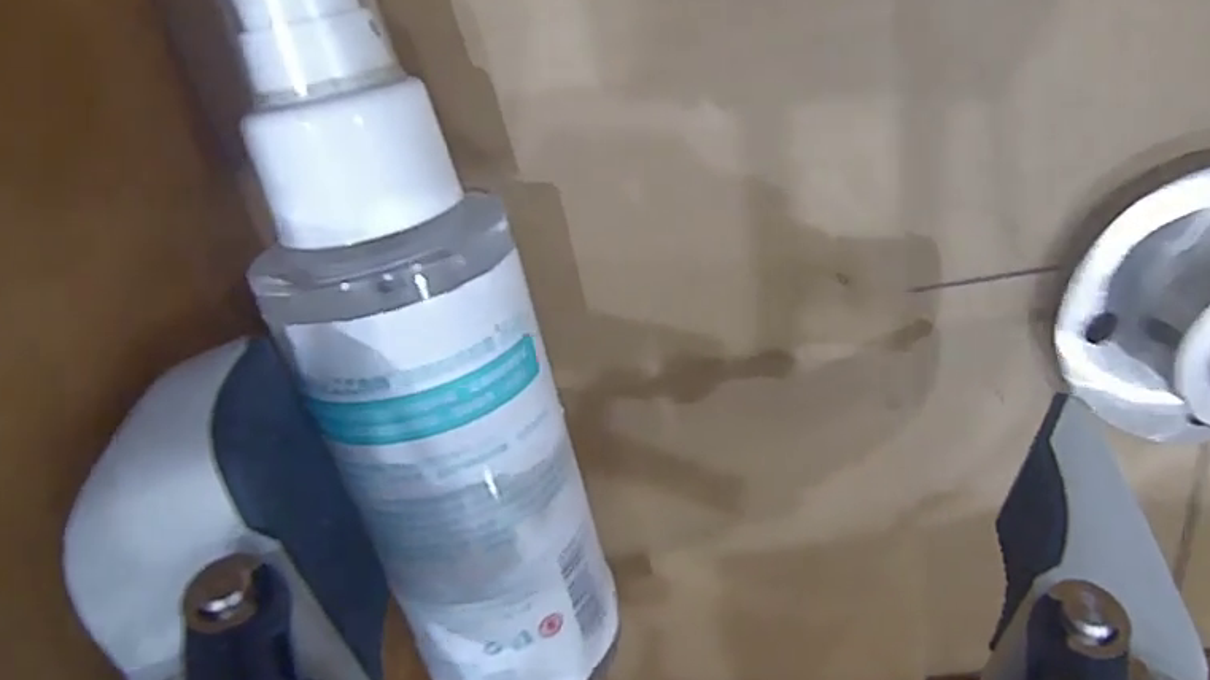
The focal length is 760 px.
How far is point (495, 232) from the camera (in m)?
0.108
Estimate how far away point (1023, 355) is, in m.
0.148
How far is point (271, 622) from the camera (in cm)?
8.2
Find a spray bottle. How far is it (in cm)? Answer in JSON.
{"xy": [393, 294], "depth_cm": 10.0}
